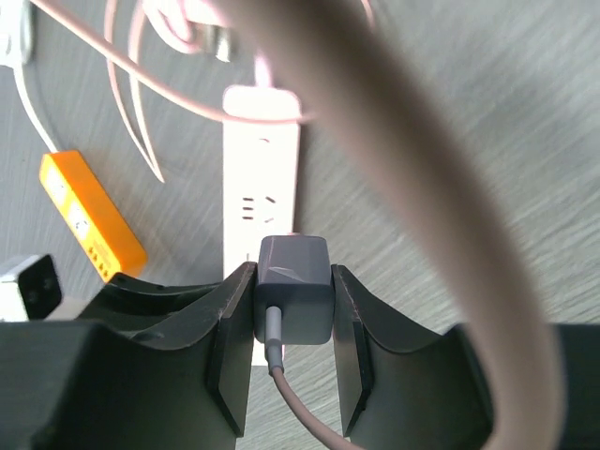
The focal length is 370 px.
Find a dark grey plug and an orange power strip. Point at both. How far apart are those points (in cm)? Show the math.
Dark grey plug: at (294, 266), depth ≈ 13.2 cm
Orange power strip: at (95, 220), depth ≈ 37.5 cm
Gap across the image ≈ 21.0 cm
Depth gap = 37.5 - 13.2 = 24.3 cm
Straight-line distance = sqrt(gap across the image^2 + depth gap^2) = sqrt(21.0^2 + 24.3^2) = 32.1 cm
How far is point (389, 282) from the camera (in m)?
0.237
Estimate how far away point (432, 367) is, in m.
0.045
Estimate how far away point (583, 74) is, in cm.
15.8
